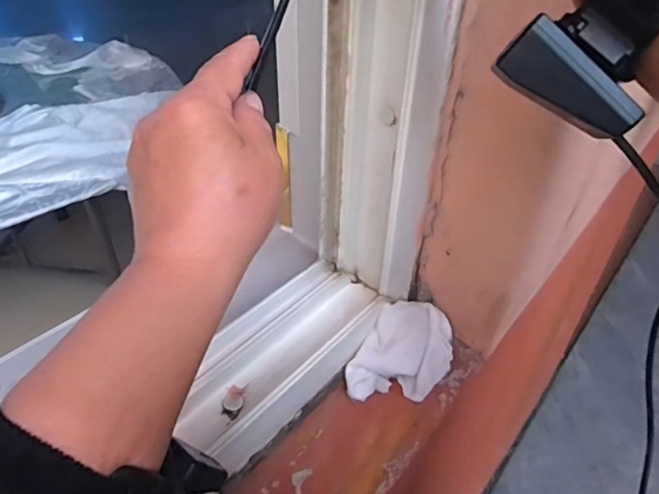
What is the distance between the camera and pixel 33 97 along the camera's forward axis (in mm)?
1895

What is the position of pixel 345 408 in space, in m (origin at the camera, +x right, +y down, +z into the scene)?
(0.015, 0.147, 0.457)

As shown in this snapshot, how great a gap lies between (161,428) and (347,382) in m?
0.282

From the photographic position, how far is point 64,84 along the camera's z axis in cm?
193.7

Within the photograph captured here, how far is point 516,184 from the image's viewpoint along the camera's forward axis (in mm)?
402

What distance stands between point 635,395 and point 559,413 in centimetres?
31.0

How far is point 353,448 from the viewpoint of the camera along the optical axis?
0.426 meters

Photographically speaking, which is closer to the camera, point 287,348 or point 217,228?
point 217,228

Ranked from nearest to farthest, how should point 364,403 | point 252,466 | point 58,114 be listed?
1. point 252,466
2. point 364,403
3. point 58,114

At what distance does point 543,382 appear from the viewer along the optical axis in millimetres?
1713

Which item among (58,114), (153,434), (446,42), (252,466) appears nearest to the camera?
(153,434)

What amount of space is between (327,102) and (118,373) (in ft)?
0.993

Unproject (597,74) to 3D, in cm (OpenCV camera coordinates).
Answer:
(12.4, -8.0, 22.6)

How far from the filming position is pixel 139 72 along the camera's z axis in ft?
6.842

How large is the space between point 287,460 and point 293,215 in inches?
11.10

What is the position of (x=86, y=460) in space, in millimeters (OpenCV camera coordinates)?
(-81, 71, 172)

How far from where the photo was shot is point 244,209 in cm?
22.1

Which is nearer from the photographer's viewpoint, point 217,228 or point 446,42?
point 217,228

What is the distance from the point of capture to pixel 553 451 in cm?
160.1

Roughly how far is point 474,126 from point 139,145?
10.39 inches

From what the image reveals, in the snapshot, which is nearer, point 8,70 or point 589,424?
point 589,424

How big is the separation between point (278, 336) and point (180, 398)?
0.858 feet

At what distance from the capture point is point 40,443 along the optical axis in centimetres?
16.9
